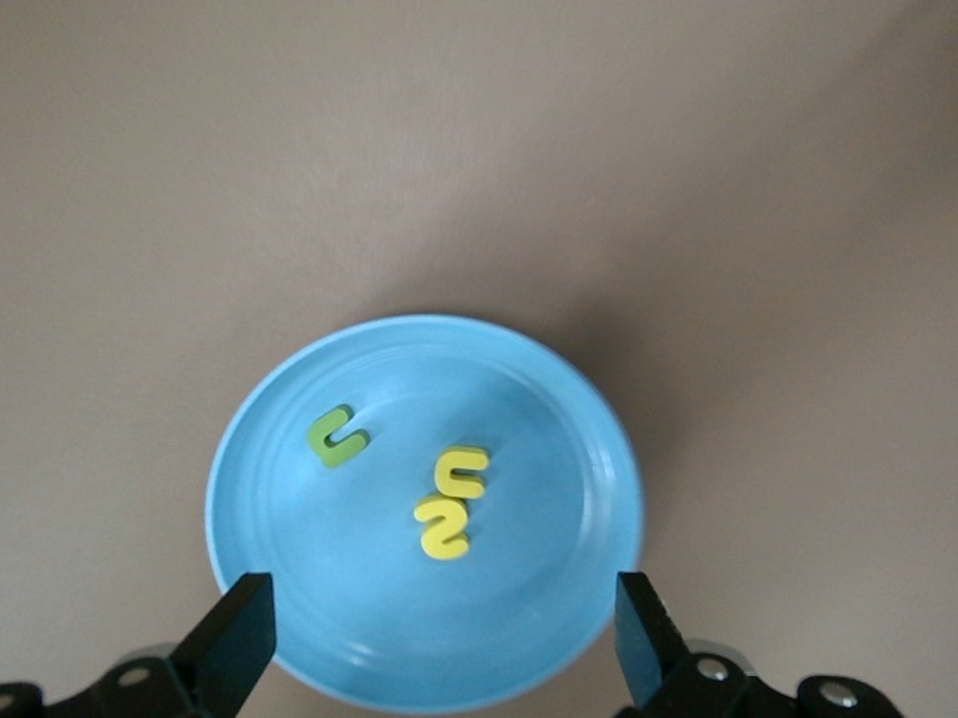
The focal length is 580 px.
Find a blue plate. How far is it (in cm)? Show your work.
Pixel: (283, 448)
Opposite edges: (301, 350), (550, 675)
Size in pixels = sqrt((550 - 301)^2 + (675 - 350)^2) = 409 px
Actual size ≈ 19.6 cm
Distance from the camera = focal length * actual size / size in pixels = 580 * 19.6 / 409 = 27.8 cm
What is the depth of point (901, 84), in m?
0.262
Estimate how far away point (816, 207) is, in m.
0.271
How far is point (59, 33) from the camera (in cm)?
23.7
